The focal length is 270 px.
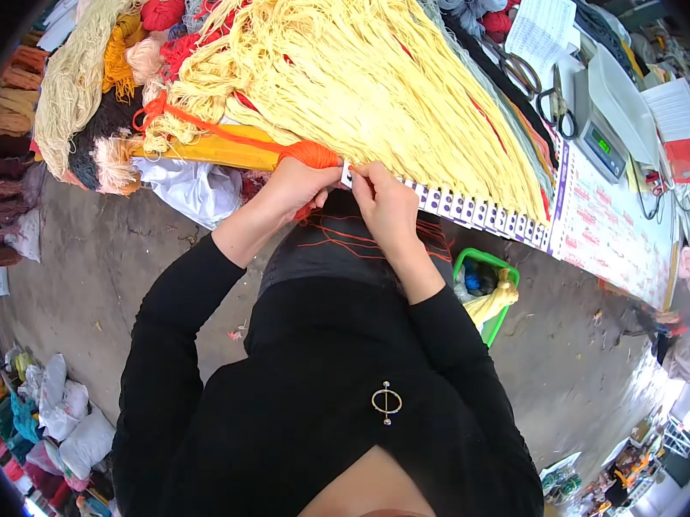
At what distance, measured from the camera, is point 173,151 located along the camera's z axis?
1.129ft

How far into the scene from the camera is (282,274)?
45.5 cm

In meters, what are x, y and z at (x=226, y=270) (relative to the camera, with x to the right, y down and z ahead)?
(-0.150, 0.014, 0.310)

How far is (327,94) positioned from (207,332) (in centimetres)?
112.8

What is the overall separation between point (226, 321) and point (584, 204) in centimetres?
131.4

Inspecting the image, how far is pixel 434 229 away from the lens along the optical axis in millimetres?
577

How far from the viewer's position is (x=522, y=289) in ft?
3.585

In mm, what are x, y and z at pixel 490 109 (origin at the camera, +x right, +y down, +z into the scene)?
(207, -221, 297)

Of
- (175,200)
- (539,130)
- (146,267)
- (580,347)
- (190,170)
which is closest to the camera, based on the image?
(539,130)

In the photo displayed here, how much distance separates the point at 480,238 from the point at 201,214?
112.2 cm

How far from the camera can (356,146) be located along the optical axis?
0.327m

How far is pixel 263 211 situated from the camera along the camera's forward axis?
0.264 metres

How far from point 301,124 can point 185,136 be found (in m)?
0.190

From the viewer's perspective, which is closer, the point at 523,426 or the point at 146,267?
the point at 146,267

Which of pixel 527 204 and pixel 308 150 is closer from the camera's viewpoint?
pixel 308 150

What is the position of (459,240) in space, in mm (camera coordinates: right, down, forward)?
(479, -79, 1033)

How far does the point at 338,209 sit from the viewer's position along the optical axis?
48.4 cm

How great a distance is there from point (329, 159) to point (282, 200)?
0.090 meters

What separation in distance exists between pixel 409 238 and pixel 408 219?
0.080 ft

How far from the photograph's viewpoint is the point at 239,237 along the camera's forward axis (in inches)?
10.47

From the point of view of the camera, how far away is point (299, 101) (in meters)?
0.310

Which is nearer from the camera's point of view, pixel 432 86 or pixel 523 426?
pixel 432 86

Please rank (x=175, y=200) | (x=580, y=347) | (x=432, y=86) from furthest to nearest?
(x=580, y=347) → (x=175, y=200) → (x=432, y=86)
